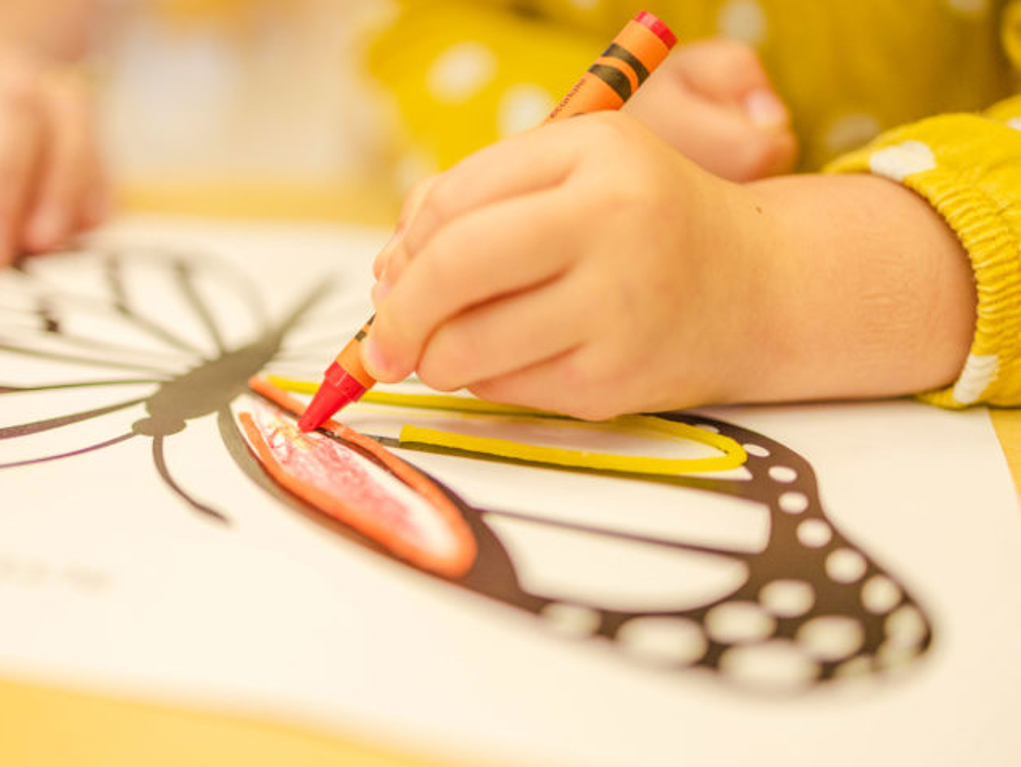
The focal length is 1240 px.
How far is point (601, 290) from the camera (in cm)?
18.1
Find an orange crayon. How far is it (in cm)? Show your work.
Pixel: (577, 100)
Edge pixels: (300, 426), (661, 23)
Span in pixels = sqrt((661 - 300)**2 + (426 - 23)**2) = 541 px
Physical span ~ 8.6 cm
Depth = focal length * physical span / span in pixels = 1240 * 8.6 / 541 = 19.7 cm
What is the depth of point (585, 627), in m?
0.155
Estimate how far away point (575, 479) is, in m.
0.188
